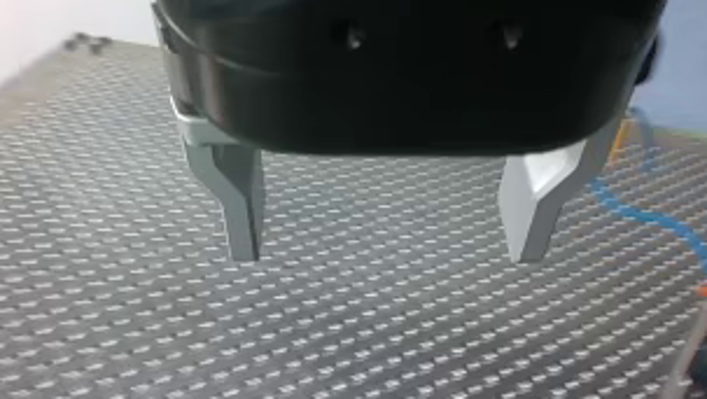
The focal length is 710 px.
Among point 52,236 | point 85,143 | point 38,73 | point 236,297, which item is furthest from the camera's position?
point 38,73

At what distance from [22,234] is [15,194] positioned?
56mm

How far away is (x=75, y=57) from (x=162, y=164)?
26.2 cm

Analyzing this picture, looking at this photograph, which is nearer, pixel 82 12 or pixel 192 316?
pixel 192 316

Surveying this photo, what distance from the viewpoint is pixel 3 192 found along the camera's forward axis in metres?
0.544

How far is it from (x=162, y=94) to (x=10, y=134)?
0.160 m

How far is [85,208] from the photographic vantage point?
21.19 inches

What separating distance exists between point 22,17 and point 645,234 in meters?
1.241

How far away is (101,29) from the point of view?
1.372m

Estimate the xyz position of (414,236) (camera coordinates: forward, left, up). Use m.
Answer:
(0.561, -0.048, -0.030)

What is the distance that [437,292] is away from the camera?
1.650 feet

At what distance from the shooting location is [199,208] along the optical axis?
558 mm

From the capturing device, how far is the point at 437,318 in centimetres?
48.2

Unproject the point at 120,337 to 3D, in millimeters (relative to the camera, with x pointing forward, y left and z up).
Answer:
(428, 142, -84)

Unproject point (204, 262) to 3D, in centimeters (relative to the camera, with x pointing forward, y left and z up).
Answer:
(50.0, 10.6, -4.5)

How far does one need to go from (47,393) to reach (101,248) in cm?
13.6

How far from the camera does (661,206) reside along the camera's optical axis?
2.142 feet

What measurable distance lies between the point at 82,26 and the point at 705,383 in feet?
4.407

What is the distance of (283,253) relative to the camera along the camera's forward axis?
0.522 metres

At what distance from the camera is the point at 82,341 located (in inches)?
16.57

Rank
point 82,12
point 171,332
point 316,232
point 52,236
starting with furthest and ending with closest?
point 82,12 > point 316,232 > point 52,236 > point 171,332

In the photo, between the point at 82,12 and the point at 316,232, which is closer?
the point at 316,232

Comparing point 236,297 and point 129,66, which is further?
point 129,66
